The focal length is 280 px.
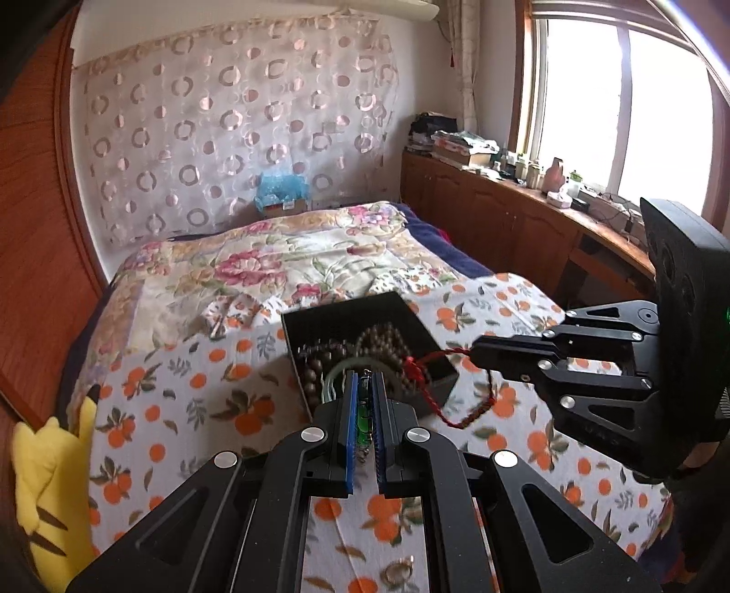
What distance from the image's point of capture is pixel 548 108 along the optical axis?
1250 mm

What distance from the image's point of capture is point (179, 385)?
257mm

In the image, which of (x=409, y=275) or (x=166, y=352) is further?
(x=409, y=275)

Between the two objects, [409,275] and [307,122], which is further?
[307,122]

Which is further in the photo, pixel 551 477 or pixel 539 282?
pixel 539 282

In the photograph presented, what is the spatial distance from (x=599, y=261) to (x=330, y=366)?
1302 mm

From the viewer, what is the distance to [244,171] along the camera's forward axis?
1.648 m

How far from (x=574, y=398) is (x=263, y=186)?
6.759 ft

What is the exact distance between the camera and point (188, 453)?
0.200m

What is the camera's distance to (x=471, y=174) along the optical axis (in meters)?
1.483

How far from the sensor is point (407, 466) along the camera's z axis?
0.071 metres

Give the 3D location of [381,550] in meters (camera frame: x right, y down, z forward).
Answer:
(0.013, 0.183, 0.155)

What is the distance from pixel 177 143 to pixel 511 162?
7.245 ft

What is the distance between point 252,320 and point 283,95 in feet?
5.452

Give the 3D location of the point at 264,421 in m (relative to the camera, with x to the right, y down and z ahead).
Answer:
(-0.094, 0.105, 0.239)

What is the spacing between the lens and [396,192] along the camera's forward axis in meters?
2.206

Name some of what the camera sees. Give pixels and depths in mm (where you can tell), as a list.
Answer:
- yellow plush toy (46,493)
- pale green bangle (340,370)
- red braided cord (461,413)
- black box (428,347): 261 mm

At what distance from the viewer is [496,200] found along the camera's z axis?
4.527 feet
